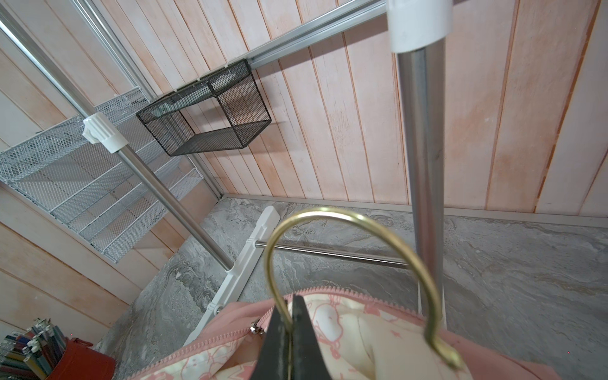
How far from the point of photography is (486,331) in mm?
285

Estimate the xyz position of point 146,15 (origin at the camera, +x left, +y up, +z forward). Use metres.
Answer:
(0.369, 0.408, 0.540)

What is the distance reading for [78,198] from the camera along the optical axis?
0.51 meters

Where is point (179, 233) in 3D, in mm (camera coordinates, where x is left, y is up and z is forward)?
(414, -158, 785)

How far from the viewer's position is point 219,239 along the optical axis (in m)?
0.67

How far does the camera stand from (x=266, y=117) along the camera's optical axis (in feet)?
1.71

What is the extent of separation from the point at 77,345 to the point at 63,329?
0.21m

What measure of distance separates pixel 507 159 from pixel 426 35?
38.6cm

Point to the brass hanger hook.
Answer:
(332,215)

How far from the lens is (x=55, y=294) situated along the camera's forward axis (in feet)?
1.80

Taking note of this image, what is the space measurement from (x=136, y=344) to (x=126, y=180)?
385mm

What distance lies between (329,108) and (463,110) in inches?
9.17

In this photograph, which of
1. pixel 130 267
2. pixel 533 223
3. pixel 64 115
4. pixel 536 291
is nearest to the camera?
pixel 536 291

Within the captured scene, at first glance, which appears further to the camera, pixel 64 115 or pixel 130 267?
pixel 130 267

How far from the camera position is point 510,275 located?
0.32m

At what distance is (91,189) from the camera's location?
1.737ft

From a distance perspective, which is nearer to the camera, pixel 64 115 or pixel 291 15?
pixel 291 15

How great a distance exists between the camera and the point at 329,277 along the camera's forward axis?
1.407 ft
